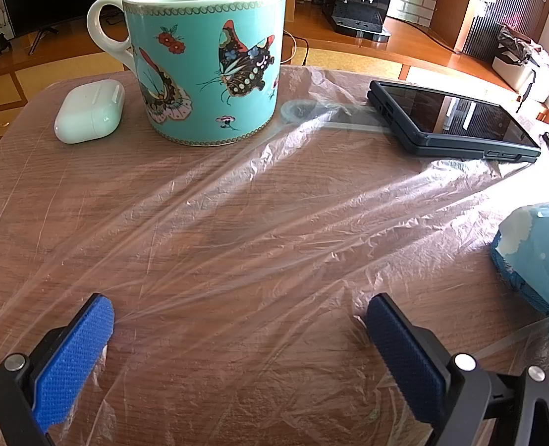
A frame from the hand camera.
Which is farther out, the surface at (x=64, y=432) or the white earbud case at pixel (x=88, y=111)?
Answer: the white earbud case at pixel (x=88, y=111)
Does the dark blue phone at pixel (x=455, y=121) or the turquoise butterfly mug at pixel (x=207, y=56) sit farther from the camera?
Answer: the dark blue phone
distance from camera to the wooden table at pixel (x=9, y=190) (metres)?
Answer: 0.129 metres
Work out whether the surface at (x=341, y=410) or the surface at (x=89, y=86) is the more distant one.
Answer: the surface at (x=89, y=86)
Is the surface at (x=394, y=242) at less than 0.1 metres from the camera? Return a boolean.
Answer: false
